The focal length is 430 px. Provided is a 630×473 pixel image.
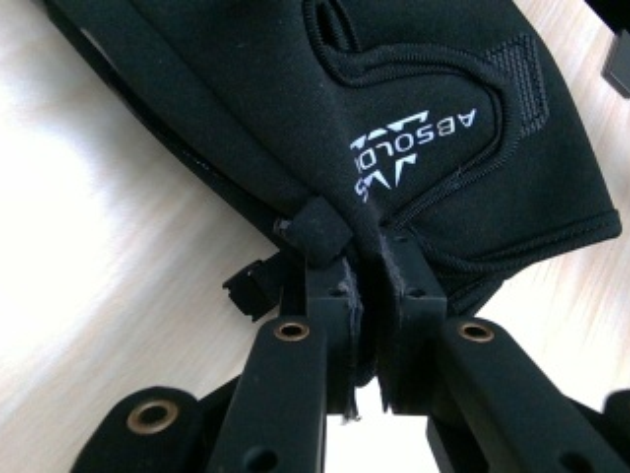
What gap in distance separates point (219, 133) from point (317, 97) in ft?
0.068

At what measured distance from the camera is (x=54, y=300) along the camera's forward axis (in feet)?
0.357

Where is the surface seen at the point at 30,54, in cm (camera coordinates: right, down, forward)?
(-8.1, -5.2, 12.2)

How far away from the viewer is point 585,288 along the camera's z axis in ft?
0.602

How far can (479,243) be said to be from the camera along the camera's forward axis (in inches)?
4.70

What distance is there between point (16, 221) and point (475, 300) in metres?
0.130

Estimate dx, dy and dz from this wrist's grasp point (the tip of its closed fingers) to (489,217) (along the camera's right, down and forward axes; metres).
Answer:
(0.038, -0.013, 0.004)

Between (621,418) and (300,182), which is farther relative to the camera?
(300,182)

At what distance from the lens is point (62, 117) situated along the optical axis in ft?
0.396

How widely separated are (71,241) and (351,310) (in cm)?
8.0

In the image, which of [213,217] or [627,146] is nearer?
[213,217]

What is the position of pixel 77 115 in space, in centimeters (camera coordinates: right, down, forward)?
(-6.8, -3.5, 12.2)

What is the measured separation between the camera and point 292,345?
0.067m

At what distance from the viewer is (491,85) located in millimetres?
109

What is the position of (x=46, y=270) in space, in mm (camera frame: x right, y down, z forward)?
(-69, 9, 110)

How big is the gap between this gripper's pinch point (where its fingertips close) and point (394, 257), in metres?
0.024

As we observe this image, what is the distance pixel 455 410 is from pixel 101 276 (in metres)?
0.094

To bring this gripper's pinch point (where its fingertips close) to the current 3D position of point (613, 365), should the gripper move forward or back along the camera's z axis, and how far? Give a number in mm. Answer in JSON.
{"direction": "forward", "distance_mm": 65}

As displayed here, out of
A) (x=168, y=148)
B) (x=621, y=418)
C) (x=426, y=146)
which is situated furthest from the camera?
(x=168, y=148)

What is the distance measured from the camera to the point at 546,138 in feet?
0.381

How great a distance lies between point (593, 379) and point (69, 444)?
0.610 feet

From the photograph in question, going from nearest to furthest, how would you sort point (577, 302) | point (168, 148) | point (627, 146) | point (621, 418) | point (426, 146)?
1. point (621, 418)
2. point (426, 146)
3. point (168, 148)
4. point (577, 302)
5. point (627, 146)

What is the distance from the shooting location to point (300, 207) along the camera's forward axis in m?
0.090

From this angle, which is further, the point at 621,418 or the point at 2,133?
the point at 2,133

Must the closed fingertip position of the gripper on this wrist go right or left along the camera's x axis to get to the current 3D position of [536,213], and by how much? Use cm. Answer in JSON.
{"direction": "right", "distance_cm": 5.2}

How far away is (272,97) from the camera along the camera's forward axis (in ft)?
0.267

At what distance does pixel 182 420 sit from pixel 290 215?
0.048 metres
